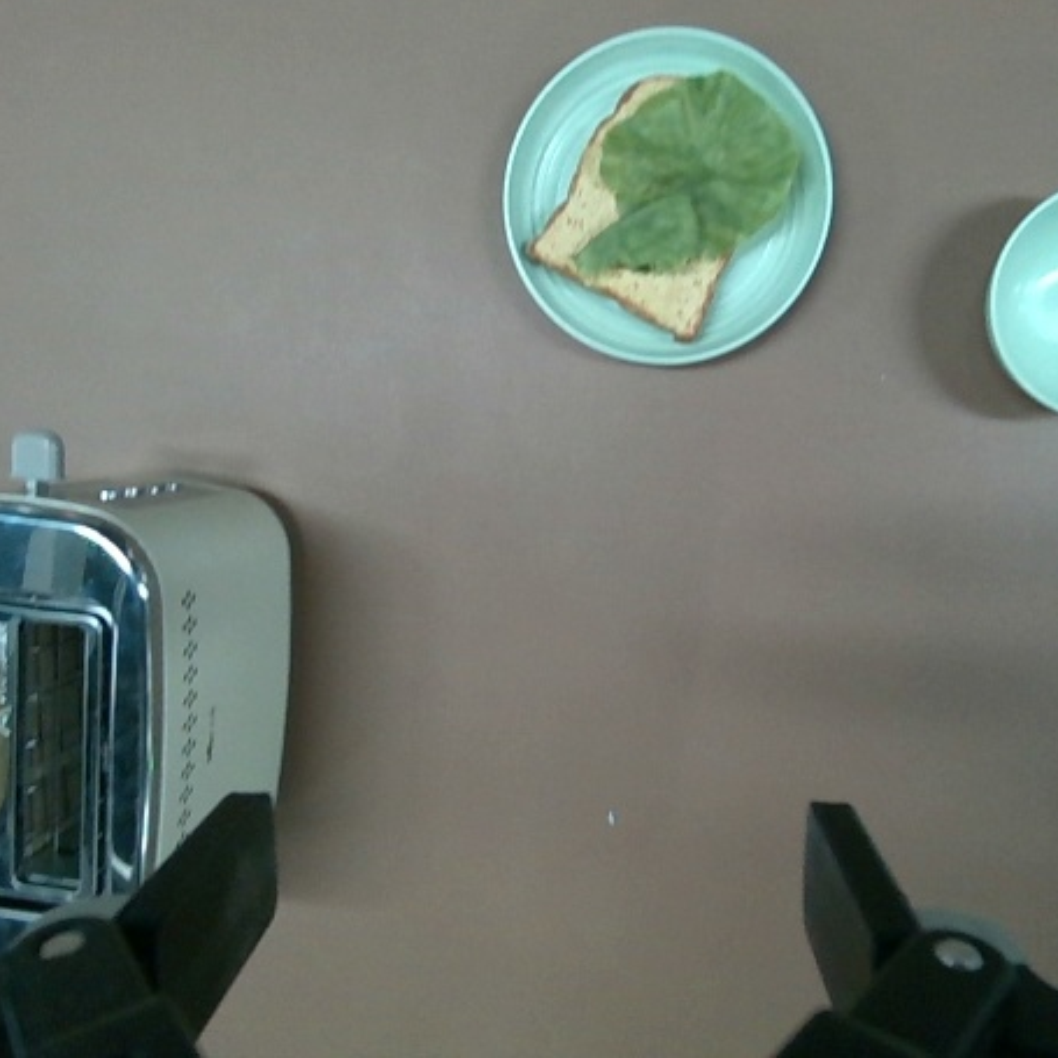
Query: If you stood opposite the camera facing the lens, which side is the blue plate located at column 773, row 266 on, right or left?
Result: left
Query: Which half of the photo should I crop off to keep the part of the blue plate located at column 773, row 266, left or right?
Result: left
